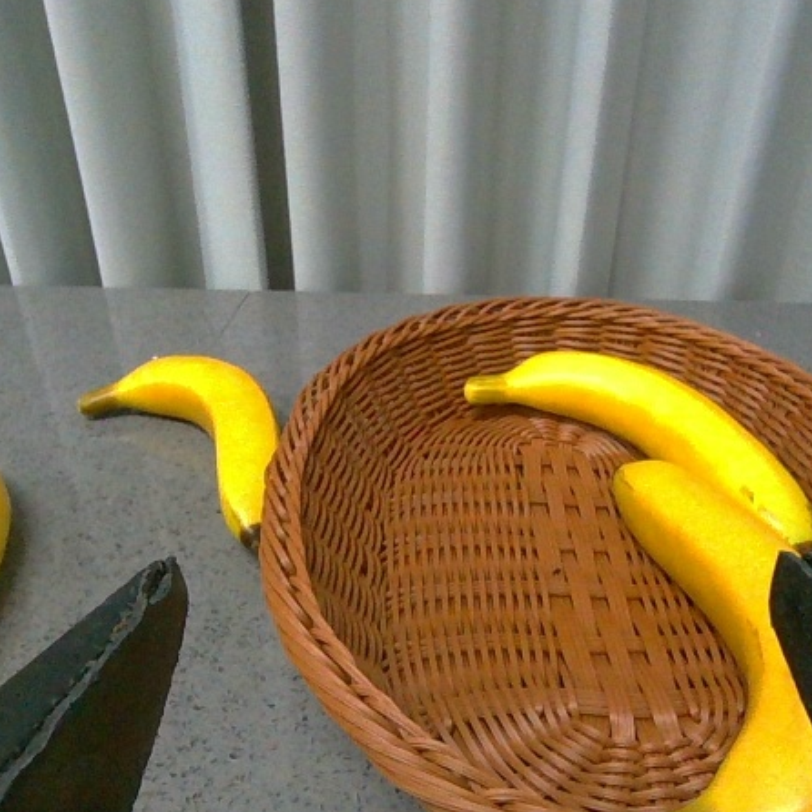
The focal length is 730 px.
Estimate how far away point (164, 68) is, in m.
0.601
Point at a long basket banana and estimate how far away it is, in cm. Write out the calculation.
Location: (618, 394)
Edges: (518, 365), (801, 489)
Size in the image = sqrt((801 - 518)^2 + (489 - 365)^2) = 309 px
Actual size: about 15.8 cm
Depth = focal length * actual size / size in the image = 730 * 15.8 / 309 = 37.3 cm
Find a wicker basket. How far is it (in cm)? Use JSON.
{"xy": [472, 612], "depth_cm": 29.4}
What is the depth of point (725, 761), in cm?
20.7
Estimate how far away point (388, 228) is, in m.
0.652
